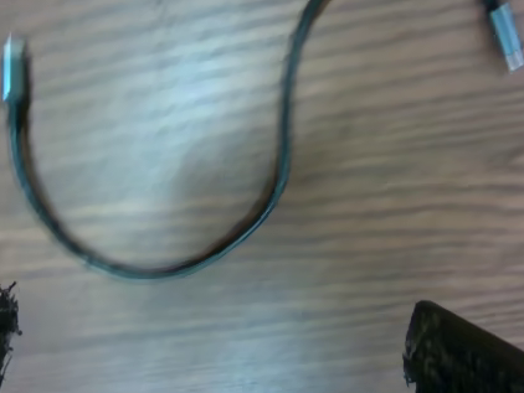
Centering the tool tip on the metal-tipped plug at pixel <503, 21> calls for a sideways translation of 12.9 cm to the right.
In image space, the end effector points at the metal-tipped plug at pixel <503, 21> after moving up.
